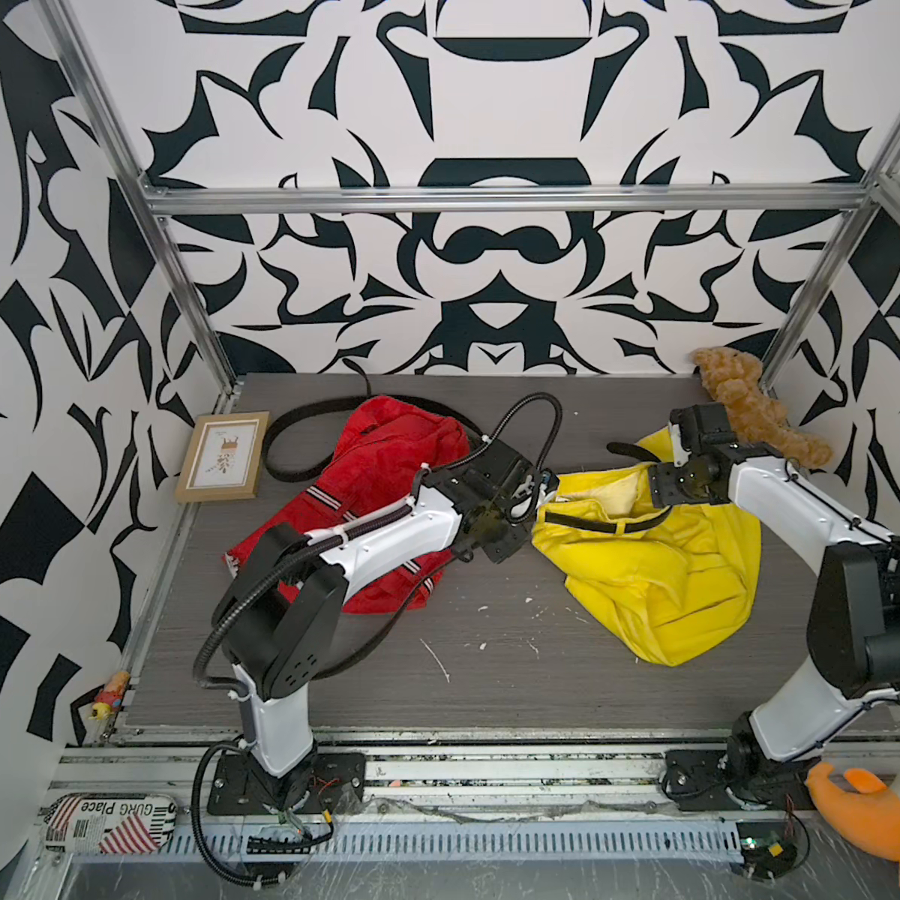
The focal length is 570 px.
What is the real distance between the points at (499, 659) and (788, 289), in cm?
89.5
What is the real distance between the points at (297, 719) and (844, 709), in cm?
53.8
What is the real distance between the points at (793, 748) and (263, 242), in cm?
107.0
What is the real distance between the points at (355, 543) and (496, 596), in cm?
45.2
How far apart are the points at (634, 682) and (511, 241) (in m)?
0.755
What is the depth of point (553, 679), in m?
0.848
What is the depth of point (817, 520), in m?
0.539
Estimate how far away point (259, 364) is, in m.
1.236
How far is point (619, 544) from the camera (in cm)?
87.5
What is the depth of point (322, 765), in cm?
76.6
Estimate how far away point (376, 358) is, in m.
1.225
